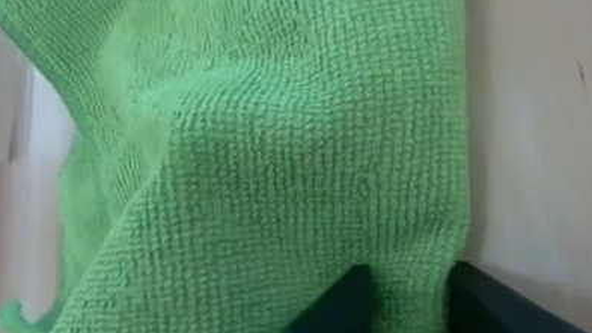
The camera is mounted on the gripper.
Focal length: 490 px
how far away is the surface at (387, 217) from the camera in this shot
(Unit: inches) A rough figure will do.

It's 4 inches away.

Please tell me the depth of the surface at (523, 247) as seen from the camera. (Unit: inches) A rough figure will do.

The camera is 4 inches from the surface at (523, 247).

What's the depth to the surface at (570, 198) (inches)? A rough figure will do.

3 inches from the camera.

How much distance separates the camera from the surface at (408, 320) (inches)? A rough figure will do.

4 inches or so.

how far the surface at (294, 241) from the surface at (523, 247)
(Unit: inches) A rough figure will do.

The distance is about 2 inches.

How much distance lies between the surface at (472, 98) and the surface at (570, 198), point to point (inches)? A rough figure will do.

Looks like 1 inch.

